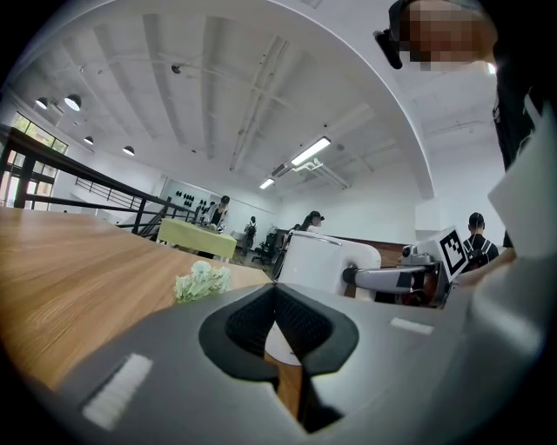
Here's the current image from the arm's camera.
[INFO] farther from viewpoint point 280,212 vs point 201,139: Point 280,212
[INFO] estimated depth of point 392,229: 7 ft
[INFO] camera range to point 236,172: 20 ft
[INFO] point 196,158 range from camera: 18 ft
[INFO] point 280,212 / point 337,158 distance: 14 ft
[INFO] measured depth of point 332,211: 13 ft
